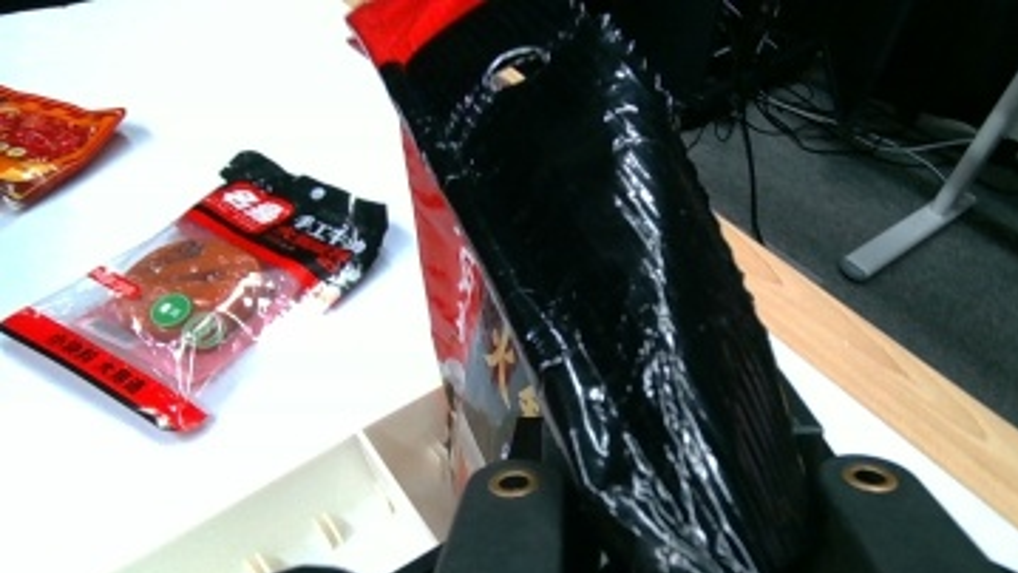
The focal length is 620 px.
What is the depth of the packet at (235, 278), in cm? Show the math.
Real size ≈ 15.0 cm
Edge pixels: (89, 382), (349, 199)
Size in pixels = √((349 − 89)² + (382 − 199)²) = 318 px
Depth = focal length × real size / size in pixels = 620 × 15.0 / 318 = 29.2 cm
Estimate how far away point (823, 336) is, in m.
0.354
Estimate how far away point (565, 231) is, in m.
0.078
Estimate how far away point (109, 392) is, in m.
0.261
